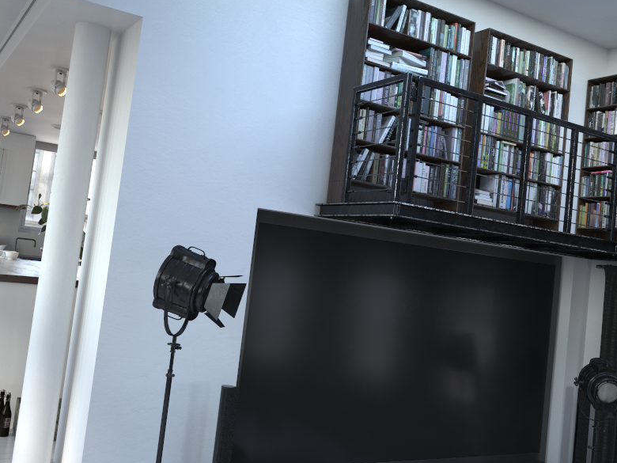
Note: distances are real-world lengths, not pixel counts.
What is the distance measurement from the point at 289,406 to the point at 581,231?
3.37 metres

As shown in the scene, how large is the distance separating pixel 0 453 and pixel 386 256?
124 inches

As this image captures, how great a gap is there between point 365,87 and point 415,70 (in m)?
0.64

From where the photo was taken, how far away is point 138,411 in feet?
14.8

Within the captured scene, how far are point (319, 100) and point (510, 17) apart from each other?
86.8 inches

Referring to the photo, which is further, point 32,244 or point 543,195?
point 32,244

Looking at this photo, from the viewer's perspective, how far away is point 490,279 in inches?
246

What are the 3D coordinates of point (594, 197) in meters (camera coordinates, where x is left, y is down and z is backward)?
(-2.68, -0.32, -6.50)

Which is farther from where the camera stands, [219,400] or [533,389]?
[533,389]

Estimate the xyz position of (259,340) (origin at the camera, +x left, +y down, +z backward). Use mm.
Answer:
(355, 784, -5080)

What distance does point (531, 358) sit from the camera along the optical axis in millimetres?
6524

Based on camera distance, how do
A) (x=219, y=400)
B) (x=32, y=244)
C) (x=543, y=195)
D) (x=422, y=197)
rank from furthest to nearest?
(x=32, y=244)
(x=543, y=195)
(x=422, y=197)
(x=219, y=400)

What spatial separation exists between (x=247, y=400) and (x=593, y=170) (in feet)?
13.2

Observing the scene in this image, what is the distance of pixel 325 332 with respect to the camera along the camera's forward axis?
5365 mm

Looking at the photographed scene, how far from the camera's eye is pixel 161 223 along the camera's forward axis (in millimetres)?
4574

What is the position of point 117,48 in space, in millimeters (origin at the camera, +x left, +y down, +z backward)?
(1352, -1294, -4951)

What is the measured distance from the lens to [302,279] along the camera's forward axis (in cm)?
525

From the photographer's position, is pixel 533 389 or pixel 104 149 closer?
pixel 104 149

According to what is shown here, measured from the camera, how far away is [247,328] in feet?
16.5

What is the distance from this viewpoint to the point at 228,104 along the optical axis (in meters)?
4.79

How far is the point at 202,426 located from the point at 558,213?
351cm

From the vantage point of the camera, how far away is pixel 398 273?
571 cm

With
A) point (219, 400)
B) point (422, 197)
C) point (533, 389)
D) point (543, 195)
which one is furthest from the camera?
point (533, 389)
